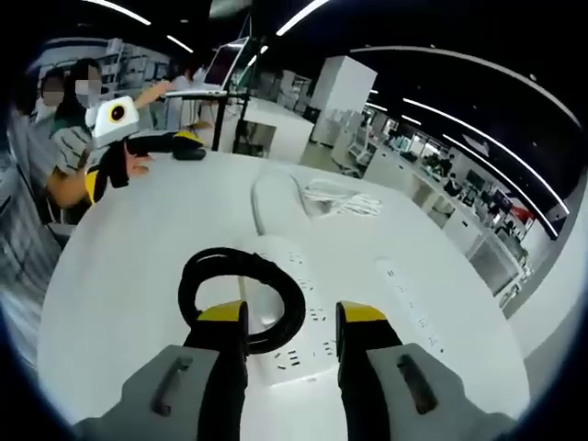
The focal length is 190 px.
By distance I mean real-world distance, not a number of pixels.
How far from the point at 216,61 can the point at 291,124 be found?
1304 millimetres

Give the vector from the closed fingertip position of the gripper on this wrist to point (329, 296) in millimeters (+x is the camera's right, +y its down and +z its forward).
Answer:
(43, 58, 139)

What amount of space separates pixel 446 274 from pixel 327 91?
4.664m

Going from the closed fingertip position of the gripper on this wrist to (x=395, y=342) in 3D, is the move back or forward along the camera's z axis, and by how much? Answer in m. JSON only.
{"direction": "back", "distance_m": 0.064}

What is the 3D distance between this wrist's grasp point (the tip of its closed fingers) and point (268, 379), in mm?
109

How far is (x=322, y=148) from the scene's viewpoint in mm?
4395

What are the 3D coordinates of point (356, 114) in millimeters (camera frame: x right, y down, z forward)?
(1303, -2157, 3437)

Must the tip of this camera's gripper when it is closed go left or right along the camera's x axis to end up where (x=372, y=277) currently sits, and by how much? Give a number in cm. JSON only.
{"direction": "right", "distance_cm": 13.6}

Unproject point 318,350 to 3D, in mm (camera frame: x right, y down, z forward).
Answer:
(26, 134, 164)

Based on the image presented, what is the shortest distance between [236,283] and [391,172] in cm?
271.6

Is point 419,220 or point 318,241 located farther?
point 419,220

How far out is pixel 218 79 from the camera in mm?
591

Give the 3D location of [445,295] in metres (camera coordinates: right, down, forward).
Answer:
(0.372, 0.187, 0.338)

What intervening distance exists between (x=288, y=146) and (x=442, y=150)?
4.356 meters

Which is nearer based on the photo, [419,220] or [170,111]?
[419,220]

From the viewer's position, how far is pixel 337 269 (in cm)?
31.7

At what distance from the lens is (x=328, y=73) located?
373.6 cm

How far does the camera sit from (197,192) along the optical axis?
36.4cm

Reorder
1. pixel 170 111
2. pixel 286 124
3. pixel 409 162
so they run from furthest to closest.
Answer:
pixel 409 162, pixel 286 124, pixel 170 111

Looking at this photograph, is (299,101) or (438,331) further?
(299,101)

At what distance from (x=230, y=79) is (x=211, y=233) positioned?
60.2cm

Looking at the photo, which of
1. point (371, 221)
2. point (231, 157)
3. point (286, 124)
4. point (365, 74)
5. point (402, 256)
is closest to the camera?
point (402, 256)

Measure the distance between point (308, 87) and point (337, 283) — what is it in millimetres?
5842

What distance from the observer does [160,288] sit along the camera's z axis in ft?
0.614

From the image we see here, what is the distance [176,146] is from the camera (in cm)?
21.8

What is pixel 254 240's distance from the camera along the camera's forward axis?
275 millimetres

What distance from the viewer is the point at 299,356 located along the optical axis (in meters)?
0.155
